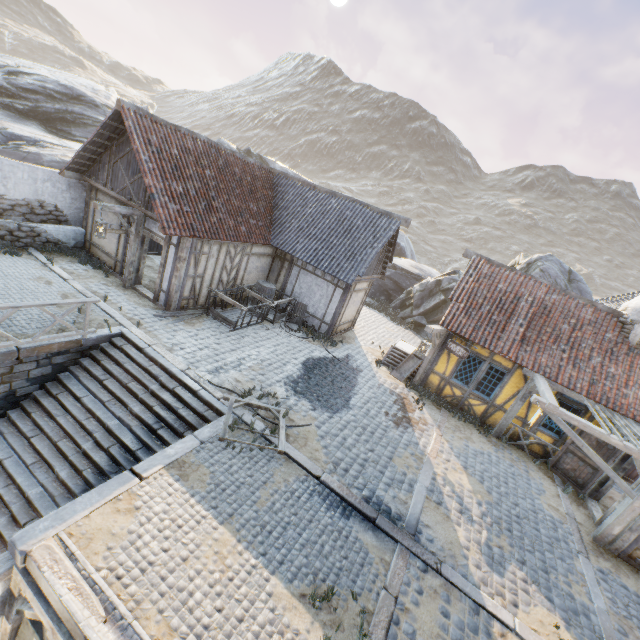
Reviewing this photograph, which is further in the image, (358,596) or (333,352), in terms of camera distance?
(333,352)

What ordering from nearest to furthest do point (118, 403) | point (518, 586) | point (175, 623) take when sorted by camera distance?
point (175, 623) < point (518, 586) < point (118, 403)

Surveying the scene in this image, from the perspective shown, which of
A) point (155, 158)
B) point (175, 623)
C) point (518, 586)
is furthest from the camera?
point (155, 158)

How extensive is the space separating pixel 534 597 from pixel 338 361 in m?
8.46

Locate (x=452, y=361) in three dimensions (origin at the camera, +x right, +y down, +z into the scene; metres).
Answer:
(5.25, 1.64, 12.68)

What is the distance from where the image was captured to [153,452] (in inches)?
295

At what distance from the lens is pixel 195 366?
932cm

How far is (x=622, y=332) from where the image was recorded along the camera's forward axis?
1141 cm

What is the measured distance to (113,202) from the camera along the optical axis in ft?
39.7

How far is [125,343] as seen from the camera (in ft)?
30.7

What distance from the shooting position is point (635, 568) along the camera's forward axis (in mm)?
8383

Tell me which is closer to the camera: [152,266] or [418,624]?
[418,624]

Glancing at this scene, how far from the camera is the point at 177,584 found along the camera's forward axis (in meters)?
4.61

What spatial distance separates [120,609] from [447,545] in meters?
6.10

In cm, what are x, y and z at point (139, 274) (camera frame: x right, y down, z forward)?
(-688, -173, 1220)

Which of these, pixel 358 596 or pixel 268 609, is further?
pixel 358 596

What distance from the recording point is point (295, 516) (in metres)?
6.24

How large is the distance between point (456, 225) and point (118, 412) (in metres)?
77.6

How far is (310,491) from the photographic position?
271 inches

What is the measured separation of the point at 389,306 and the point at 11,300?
822 inches

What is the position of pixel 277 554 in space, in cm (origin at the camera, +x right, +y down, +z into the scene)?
(-73, 402, 548)

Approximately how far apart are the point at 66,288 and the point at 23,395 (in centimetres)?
393

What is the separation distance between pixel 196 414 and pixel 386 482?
5.05 m
